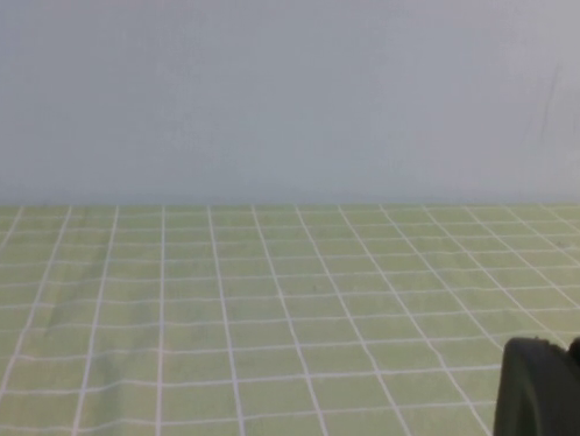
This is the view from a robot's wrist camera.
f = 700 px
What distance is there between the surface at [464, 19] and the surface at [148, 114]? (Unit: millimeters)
roughly 339 millimeters

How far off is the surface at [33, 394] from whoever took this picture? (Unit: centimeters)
I'd estimate 44.2 centimeters.

